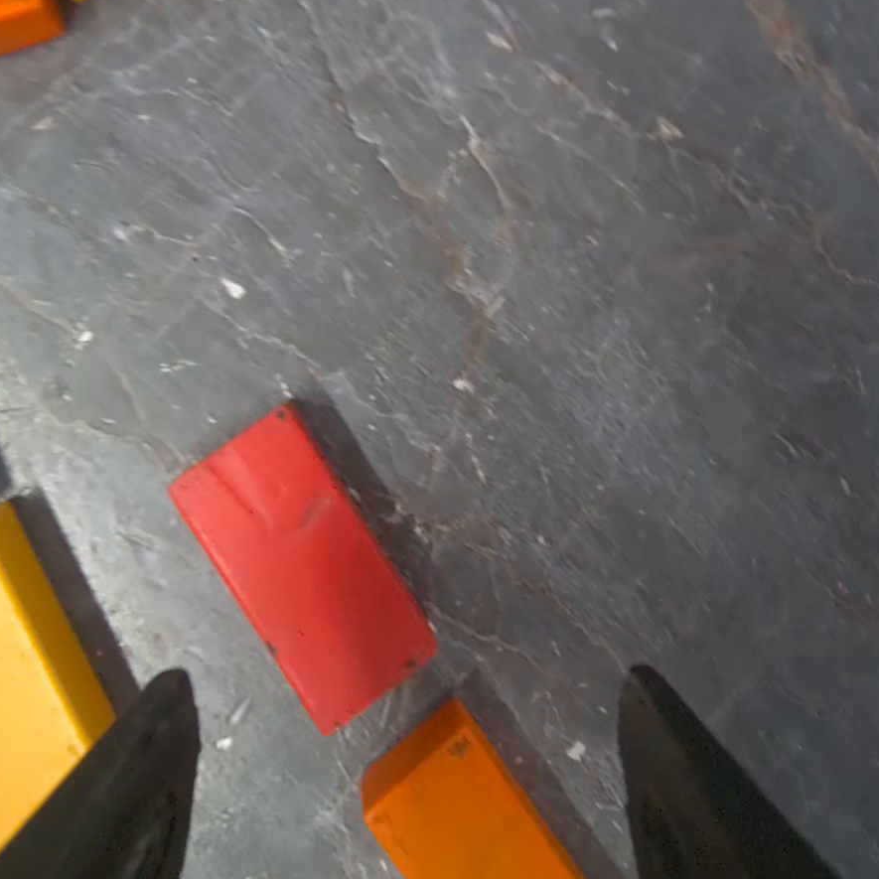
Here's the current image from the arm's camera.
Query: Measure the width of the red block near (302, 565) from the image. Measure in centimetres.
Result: 3.1 cm.
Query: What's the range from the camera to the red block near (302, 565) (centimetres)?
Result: 14.3 cm.
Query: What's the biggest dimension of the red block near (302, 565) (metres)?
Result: 0.061 m.
